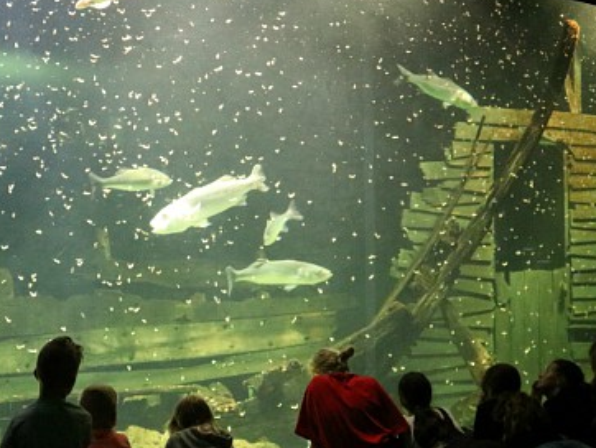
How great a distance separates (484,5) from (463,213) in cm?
254

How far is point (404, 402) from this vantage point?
209 inches

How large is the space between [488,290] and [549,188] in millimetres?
1416

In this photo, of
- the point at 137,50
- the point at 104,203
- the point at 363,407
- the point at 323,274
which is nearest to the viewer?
the point at 363,407

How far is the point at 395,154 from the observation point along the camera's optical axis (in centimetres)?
1046

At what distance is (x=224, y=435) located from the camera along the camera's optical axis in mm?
4733

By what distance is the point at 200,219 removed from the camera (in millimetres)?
8834

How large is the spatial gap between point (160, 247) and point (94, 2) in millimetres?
4747

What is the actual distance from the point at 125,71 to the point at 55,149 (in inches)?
62.0

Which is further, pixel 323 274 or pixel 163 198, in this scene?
pixel 163 198

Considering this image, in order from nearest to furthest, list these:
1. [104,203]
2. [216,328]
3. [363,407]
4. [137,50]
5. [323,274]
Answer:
[363,407]
[323,274]
[216,328]
[137,50]
[104,203]

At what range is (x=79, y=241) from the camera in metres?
13.5

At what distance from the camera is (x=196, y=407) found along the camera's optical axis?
4.80 metres

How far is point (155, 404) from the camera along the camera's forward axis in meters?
10.7

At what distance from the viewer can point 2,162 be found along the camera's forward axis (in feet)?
39.0

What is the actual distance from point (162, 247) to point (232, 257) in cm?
248

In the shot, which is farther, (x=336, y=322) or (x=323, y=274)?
(x=336, y=322)

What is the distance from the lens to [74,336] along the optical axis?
10.8 m

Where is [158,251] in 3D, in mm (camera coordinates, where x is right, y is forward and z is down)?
(-1984, 11938, 388)

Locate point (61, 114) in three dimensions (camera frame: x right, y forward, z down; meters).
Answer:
(-3.53, 12.41, -1.64)

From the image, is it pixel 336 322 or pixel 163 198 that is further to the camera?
pixel 163 198

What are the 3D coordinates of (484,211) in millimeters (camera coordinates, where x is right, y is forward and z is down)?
(2217, 10216, -148)

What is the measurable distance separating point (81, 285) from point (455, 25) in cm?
592
